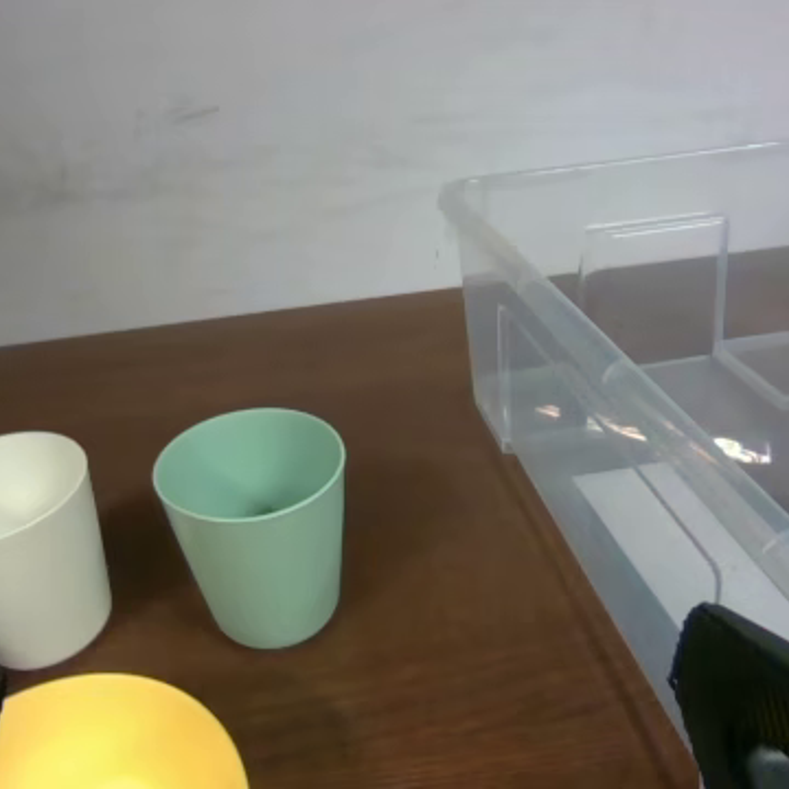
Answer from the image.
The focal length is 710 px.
[request] in the photo, which way should the gripper shift sideways to get out of the way of the green cup?
[reply] right
[request] Seen in this image, does the gripper lie right or left of the yellow bowl @ column 95, row 730?
[reply] right
[request] Is advancing the gripper 0.04 meters too little to take its fingertips up to the yellow bowl @ column 95, row 730?
[reply] yes
[request] Assuming the green cup stays put, should the yellow bowl @ column 95, row 730 be carried down or up in the picture to reach it?
[reply] up
[request] Does a forward move of 0.09 meters take the gripper's fingertips past the green cup?
[reply] no
